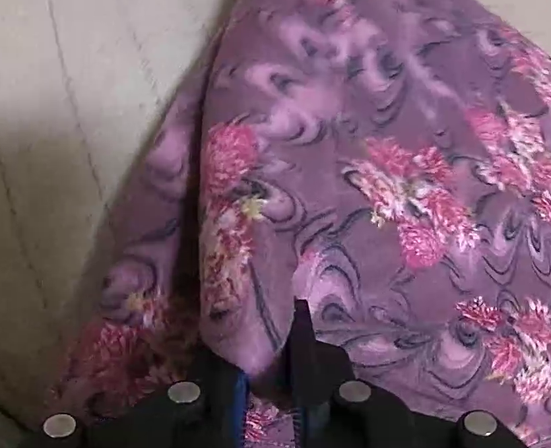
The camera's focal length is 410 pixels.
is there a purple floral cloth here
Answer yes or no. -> Yes.
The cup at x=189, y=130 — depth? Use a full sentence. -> I'd need a view that shows the cup, and this one doesn't.
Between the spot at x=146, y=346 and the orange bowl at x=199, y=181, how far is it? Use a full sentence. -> I can't see the orange bowl here.
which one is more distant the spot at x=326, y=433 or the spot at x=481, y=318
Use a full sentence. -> Seen from the camera, of the spot at x=326, y=433 and the spot at x=481, y=318 the further one is the spot at x=481, y=318.
